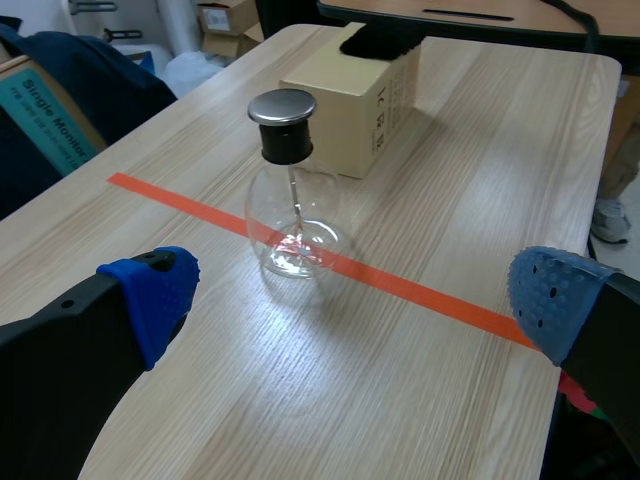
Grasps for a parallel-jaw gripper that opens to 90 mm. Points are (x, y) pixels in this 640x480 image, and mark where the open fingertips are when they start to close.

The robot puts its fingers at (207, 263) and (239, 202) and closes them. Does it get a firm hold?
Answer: No

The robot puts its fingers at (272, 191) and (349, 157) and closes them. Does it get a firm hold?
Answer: No

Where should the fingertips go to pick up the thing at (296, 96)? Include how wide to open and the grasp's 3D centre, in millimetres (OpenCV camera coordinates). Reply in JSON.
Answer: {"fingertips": [[252, 156], [327, 130]], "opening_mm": 61, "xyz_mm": [-25, -79, 294]}

